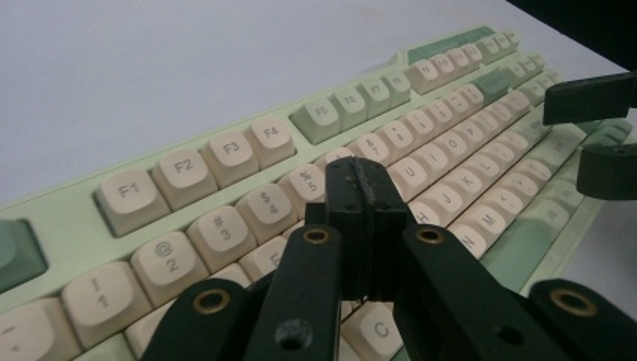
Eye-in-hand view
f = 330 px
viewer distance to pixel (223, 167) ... 12.1 centimeters
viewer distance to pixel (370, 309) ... 10.9 centimeters
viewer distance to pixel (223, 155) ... 12.2 centimeters
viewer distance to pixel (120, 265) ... 9.4 centimeters
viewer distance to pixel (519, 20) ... 39.9 centimeters
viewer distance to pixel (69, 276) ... 9.6 centimeters
